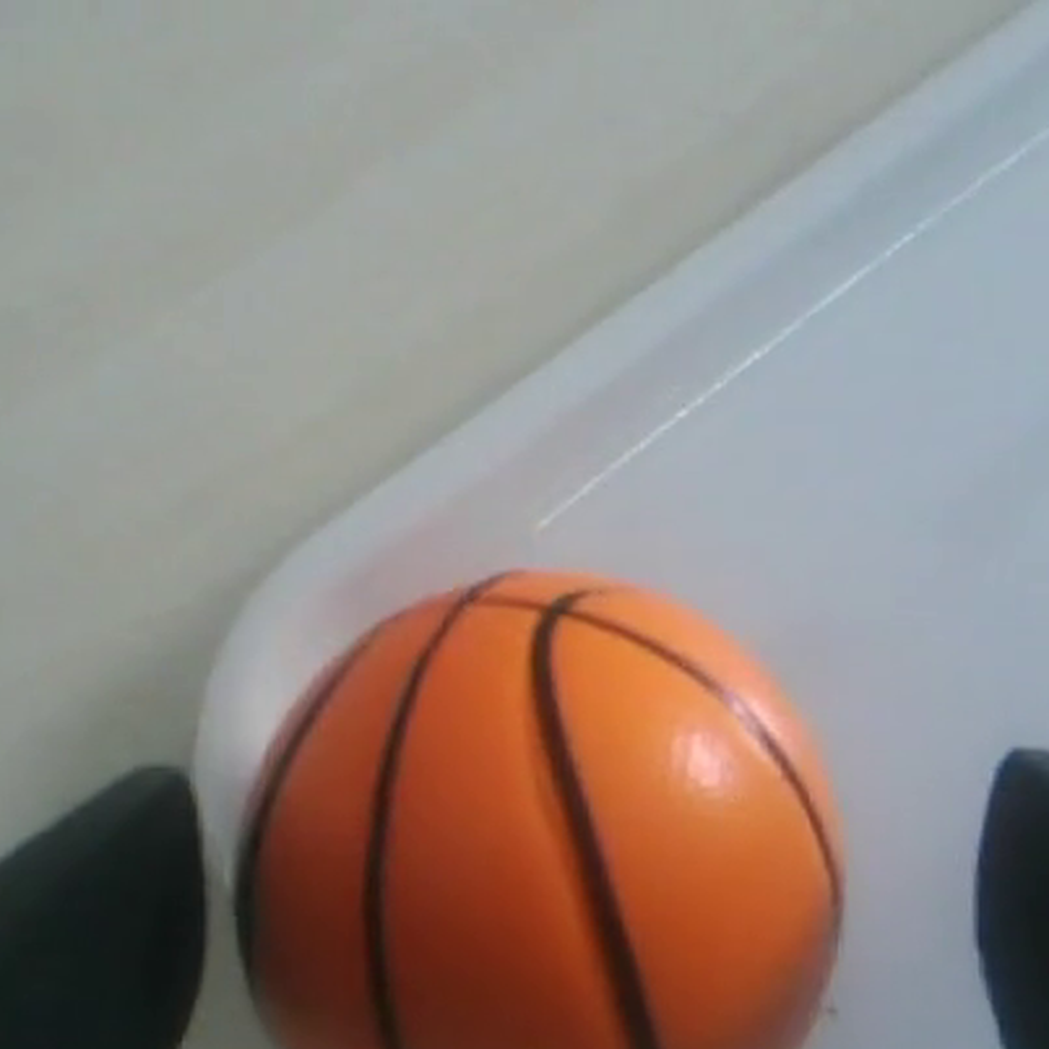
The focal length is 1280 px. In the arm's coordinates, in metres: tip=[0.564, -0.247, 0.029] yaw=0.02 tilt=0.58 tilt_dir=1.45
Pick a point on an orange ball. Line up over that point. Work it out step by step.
Orange ball: at (542, 888)
Going straight down, the gripper lands at: (611, 908)
Error right in the image ≈ -0.007 m
Error up in the image ≈ 0.002 m
Image right, in the arm's axes = (cos(yaw), sin(yaw)) = (cos(0.02), sin(0.02)) = (1.000, 0.020)
Image up, in the arm's axes = (-sin(yaw), cos(yaw)) = (-0.020, 1.000)
Move = error right · image right + error up · image up = -0.007 · (1.000, 0.020) + 0.002 · (-0.020, 1.000) = (-0.007, 0.002) m
Target = tip + move = (0.564, -0.247) + (-0.007, 0.002) = (0.557, -0.245) m
Distance to move = √((-0.007)² + 0.002²) = 0.007 m
Lined up to begin with (within 0.02 m)? 0.007 < 0.02, so yes
